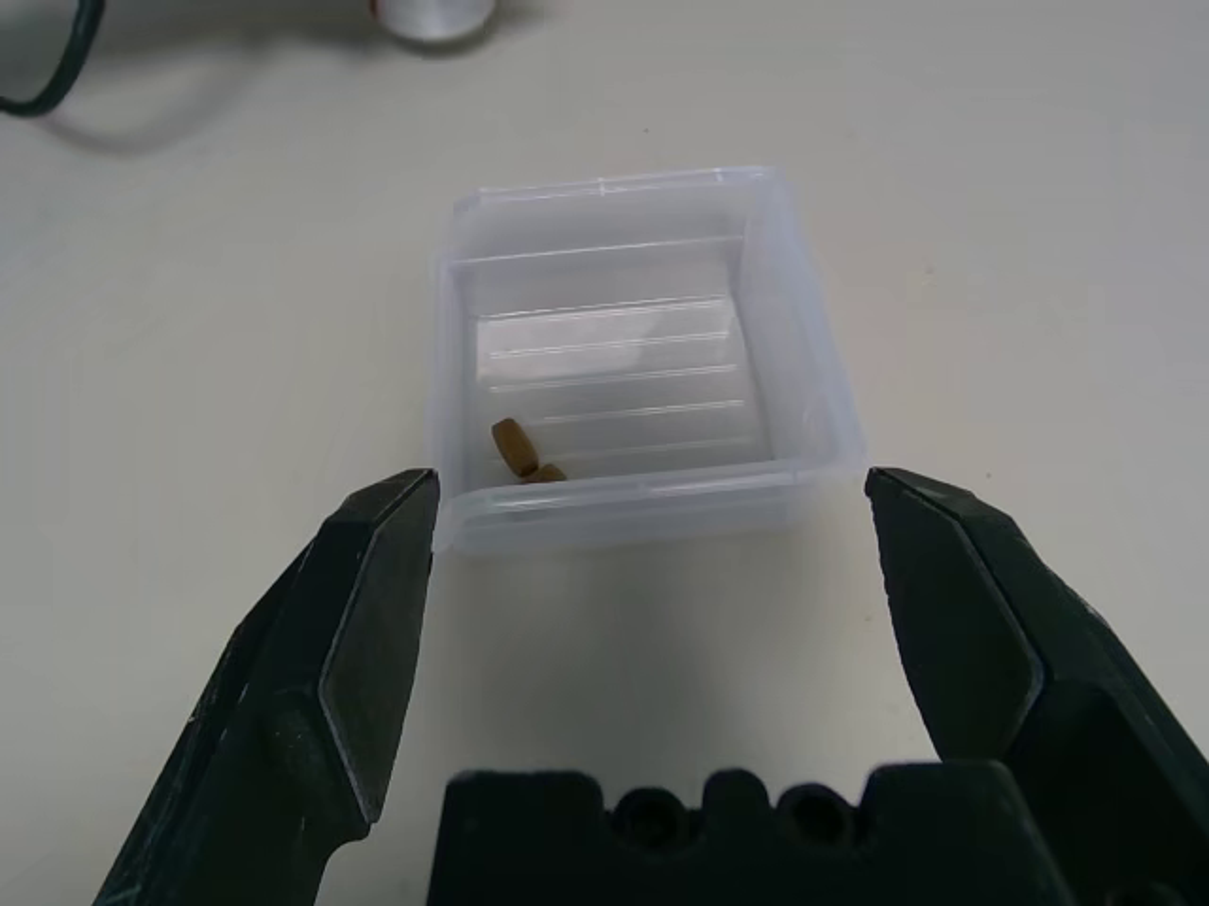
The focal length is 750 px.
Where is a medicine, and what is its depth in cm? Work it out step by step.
Pixel: (514, 444)
Edge pixels: (503, 422), (529, 474)
Apparent size = √((529 - 503)² + (474 - 422)²) = 58 px
Real size ≈ 1.7 cm
Depth = focal length × real size / apparent size = 750 × 1.7 / 58 = 22.0 cm
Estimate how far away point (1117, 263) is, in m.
0.255
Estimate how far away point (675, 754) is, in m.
0.181
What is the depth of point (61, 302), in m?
0.270
